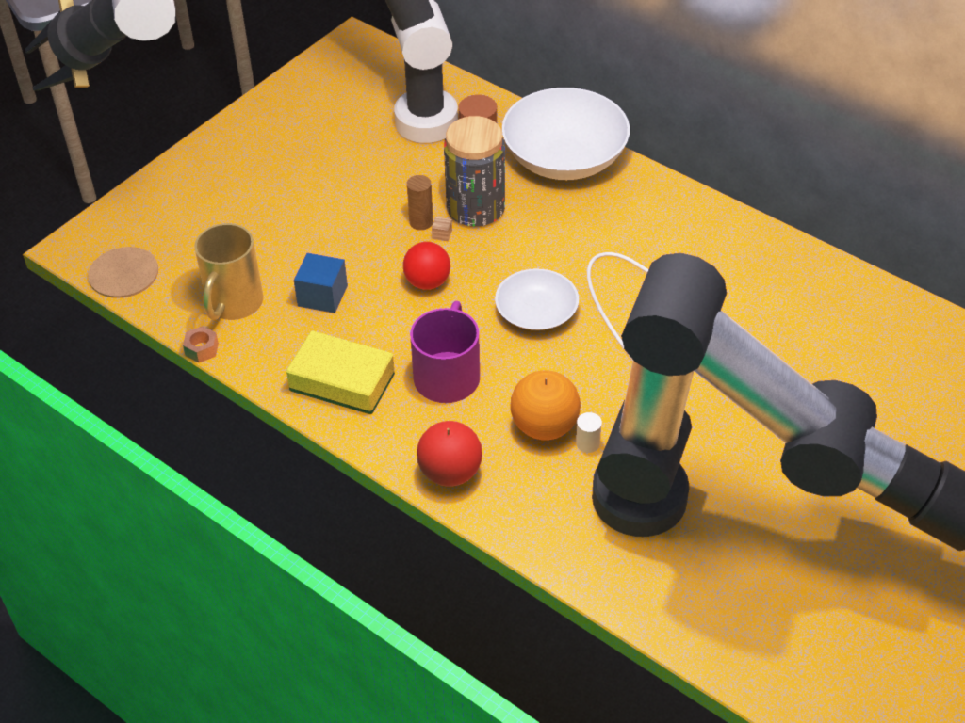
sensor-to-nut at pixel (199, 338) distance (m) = 1.88
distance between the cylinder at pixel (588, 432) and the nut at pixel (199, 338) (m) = 0.51
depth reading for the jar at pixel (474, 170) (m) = 1.94
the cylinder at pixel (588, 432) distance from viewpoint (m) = 1.73
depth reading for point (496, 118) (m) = 2.14
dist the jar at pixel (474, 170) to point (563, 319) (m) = 0.23
